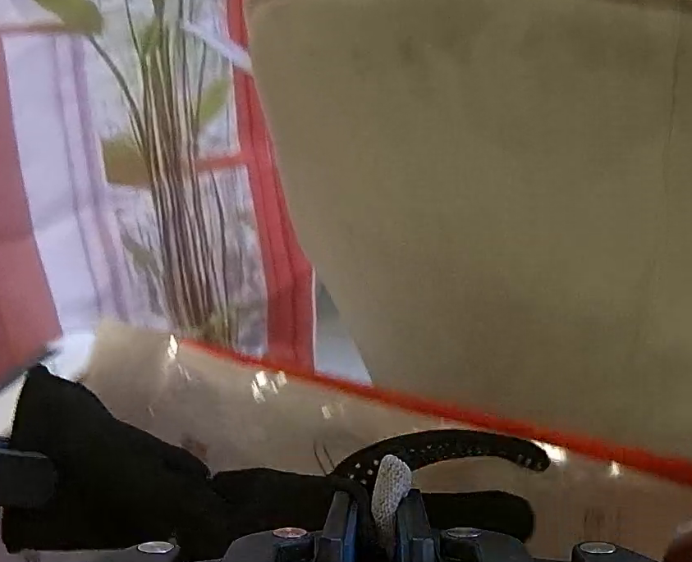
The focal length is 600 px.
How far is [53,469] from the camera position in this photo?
0.647ft

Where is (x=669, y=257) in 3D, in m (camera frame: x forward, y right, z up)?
(0.220, 0.128, 0.013)

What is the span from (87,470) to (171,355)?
110 mm

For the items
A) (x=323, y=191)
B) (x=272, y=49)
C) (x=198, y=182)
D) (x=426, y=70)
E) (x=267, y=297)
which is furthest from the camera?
(x=267, y=297)

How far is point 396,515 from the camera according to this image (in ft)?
0.373

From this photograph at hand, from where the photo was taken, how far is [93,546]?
0.196 m

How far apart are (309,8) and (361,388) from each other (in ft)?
0.541

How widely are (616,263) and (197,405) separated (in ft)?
0.651

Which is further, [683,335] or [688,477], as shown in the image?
[683,335]

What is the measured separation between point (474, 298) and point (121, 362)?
0.177 meters

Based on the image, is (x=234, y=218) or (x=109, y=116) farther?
(x=234, y=218)

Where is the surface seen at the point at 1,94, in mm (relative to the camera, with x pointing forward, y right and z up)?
(469, -306, 175)

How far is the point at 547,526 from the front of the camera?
205 millimetres

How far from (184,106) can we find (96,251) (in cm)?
18.6

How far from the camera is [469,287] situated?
29.4 centimetres

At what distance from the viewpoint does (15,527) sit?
0.195 metres

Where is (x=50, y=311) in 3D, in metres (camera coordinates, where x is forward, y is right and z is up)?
(0.569, -0.299, -0.023)

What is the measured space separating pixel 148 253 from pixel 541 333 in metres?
0.492

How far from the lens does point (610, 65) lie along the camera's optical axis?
0.184 m

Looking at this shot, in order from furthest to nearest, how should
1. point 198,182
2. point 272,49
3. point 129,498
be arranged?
point 198,182, point 272,49, point 129,498

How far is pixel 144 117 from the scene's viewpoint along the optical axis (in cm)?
61.2

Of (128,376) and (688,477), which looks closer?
(688,477)

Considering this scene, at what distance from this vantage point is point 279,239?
81.7 cm
